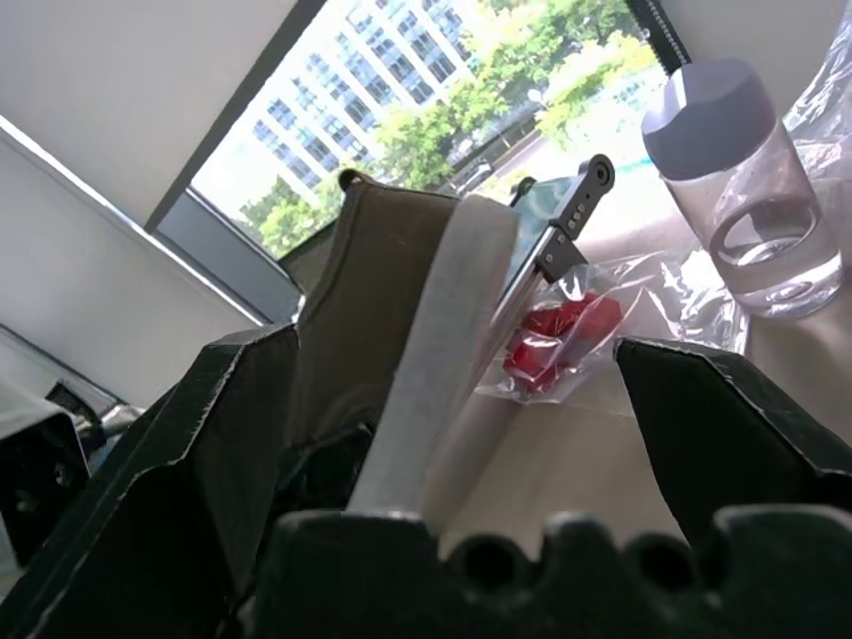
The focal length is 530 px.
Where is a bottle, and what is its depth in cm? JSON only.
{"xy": [720, 147], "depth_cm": 26.6}
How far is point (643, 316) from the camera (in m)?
0.396
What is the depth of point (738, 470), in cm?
6.8
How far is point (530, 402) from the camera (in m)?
0.435
